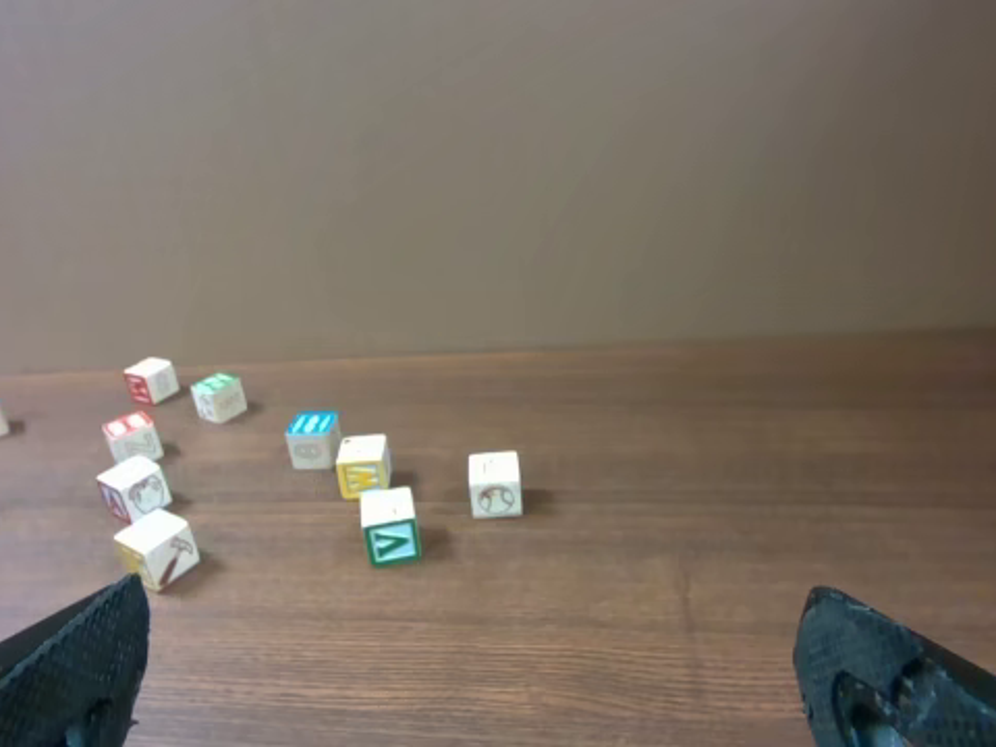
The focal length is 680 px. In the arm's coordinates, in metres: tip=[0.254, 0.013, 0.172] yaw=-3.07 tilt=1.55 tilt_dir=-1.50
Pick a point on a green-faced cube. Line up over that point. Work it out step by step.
Green-faced cube: pixel (389, 526)
Going straight down, the gripper lands: below the image
Gap right in the image ≈ -0.059 m
Gap up in the image ≈ 0.226 m
Image right, in the arm's axes = (cos(yaw), sin(yaw)) = (cos(-3.07), sin(-3.07)) = (-0.997, -0.072)
Image up, in the arm's axes = (-sin(yaw), cos(yaw)) = (0.072, -0.997)
Move = gap right × image right + gap up × image up = -0.059 × (-0.997, -0.072) + 0.226 × (0.072, -0.997) = (0.075, -0.221) m
Target = tip + move = (0.254, 0.013) + (0.075, -0.221) = (0.329, -0.208) m
Distance to move = √(0.075² + (-0.221)²) = 0.233 m
Lined up before moving (within 0.02 m)? 0.233 ≥ 0.02, so no
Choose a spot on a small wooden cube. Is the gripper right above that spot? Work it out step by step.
Small wooden cube: pixel (158, 548)
Going straight down, the gripper lands: below the image
Gap right in the image ≈ -0.186 m
Gap up in the image ≈ 0.219 m
Image right, in the arm's axes = (cos(yaw), sin(yaw)) = (cos(-3.07), sin(-3.07)) = (-0.997, -0.072)
Image up, in the arm's axes = (-sin(yaw), cos(yaw)) = (0.072, -0.997)
Move = gap right × image right + gap up × image up = -0.186 × (-0.997, -0.072) + 0.219 × (0.072, -0.997) = (0.201, -0.205) m
Target = tip + move = (0.254, 0.013) + (0.201, -0.205) = (0.455, -0.192) m
Distance to move = √(0.201² + (-0.205)²) = 0.287 m
Lined up (within 0.02 m)? 0.287 ≥ 0.02, so no
